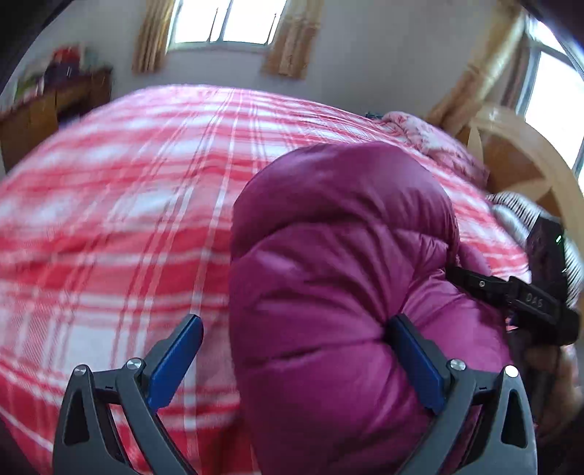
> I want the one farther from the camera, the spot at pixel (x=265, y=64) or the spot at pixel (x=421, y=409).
The spot at pixel (x=265, y=64).
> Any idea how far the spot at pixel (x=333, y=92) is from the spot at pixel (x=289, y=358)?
About 223.0 centimetres.
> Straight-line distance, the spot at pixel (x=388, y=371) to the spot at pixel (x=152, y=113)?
About 62.1 centimetres.
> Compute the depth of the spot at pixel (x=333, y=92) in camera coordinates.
About 168.4 centimetres.
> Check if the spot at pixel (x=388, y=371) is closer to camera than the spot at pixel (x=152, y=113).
Yes.
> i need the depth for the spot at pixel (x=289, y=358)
About 8.1 centimetres.
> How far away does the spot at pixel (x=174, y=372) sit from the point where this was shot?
About 7.4 centimetres.
